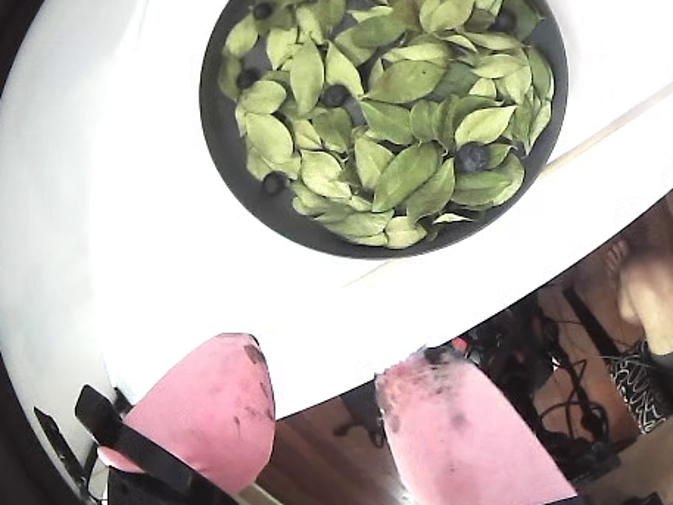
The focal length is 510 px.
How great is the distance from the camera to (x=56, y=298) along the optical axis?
4.82 inches

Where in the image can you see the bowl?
(224, 159)

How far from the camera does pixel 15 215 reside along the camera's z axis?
4.76 inches

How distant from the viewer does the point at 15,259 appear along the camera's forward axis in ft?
0.396

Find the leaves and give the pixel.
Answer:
[410,87]

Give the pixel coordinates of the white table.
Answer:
(97, 231)

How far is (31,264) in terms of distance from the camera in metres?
0.122

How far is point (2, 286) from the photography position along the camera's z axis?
120mm
